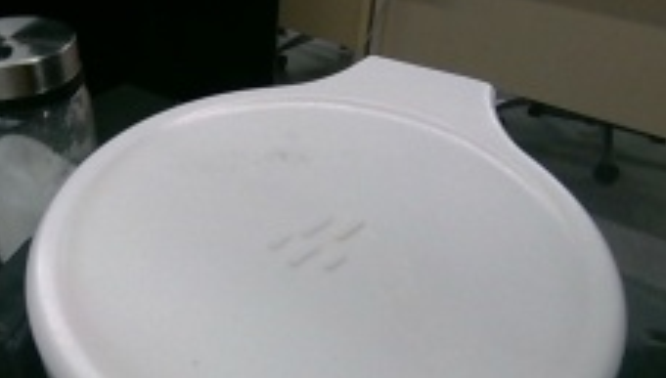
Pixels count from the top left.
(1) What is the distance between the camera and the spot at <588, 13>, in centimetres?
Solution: Roughly 173.2 centimetres
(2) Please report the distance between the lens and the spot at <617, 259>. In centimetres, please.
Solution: Roughly 213.2 centimetres
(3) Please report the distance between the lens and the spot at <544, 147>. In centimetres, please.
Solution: Roughly 268.2 centimetres
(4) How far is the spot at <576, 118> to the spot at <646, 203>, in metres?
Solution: Roughly 0.602 metres
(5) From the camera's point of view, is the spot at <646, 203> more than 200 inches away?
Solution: Nope
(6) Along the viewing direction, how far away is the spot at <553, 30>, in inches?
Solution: Roughly 70.6 inches
